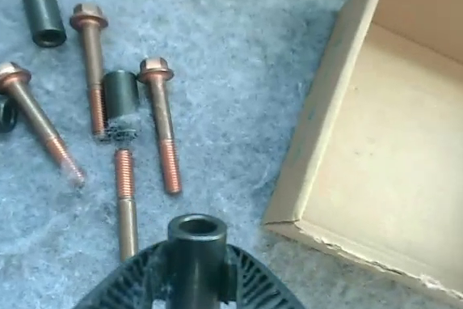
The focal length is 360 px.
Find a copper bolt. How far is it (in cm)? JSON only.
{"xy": [154, 71], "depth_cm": 19.8}
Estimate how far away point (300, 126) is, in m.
0.210
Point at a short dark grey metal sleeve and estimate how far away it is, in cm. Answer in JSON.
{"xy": [39, 3], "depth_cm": 19.7}
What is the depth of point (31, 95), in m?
0.195
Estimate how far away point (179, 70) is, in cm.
21.6
